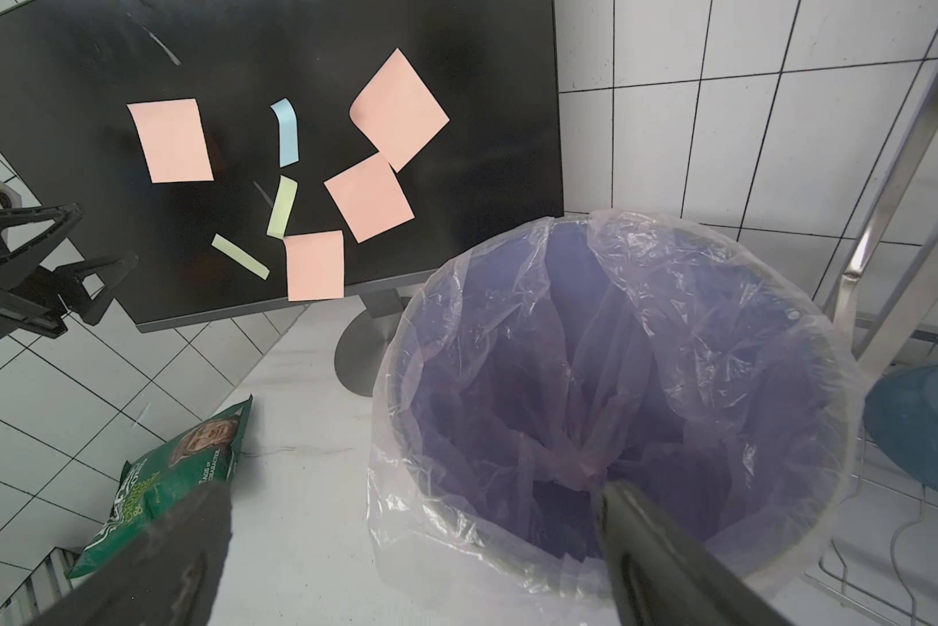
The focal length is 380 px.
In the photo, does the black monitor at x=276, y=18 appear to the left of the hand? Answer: yes
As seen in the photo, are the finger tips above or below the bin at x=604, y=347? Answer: below
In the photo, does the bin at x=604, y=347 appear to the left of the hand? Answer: no
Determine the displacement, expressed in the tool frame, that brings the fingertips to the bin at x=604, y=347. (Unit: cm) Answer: right 17.6 centimeters, down 12.6 centimeters, forward 23.8 centimeters
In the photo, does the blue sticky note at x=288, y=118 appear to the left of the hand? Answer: yes
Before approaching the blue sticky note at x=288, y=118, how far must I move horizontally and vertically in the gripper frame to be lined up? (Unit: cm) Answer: left 13.5 centimeters, up 5.2 centimeters
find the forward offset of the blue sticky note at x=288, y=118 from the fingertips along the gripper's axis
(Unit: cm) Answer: 35.8 centimeters
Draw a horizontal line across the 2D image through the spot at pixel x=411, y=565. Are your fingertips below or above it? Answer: above
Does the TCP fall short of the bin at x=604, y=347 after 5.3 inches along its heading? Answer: yes
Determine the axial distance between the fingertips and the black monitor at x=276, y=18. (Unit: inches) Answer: 13.6 inches
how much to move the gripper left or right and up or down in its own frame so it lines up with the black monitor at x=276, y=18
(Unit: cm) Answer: left 12.9 centimeters, up 13.2 centimeters
